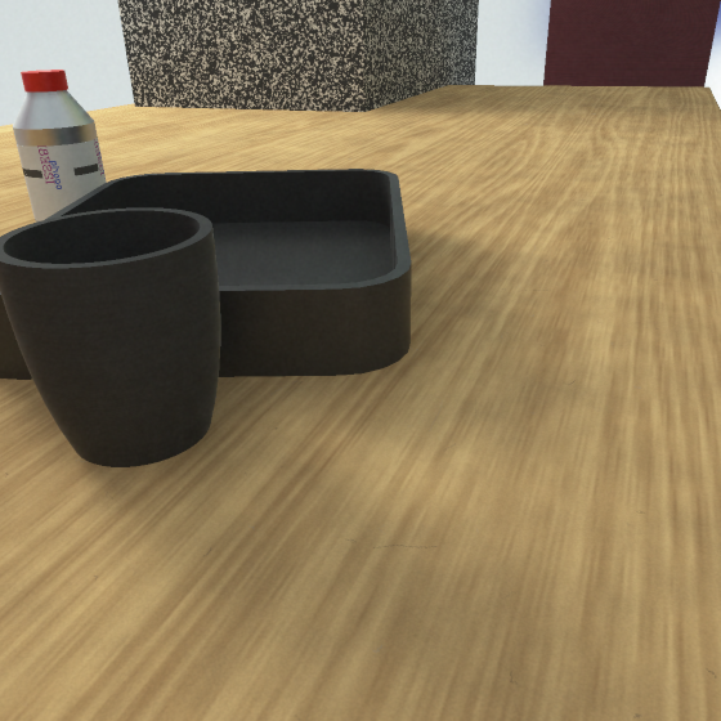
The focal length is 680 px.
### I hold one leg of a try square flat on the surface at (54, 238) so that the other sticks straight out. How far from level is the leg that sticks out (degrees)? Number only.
0

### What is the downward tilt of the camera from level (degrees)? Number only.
27

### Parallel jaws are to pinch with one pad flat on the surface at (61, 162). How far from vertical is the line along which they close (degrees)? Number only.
90

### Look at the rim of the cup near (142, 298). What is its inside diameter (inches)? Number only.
2.6

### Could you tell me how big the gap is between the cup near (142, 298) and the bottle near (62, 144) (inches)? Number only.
10.5

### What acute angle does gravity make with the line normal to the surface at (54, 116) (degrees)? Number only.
56

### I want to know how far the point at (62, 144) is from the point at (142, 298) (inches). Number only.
13.4

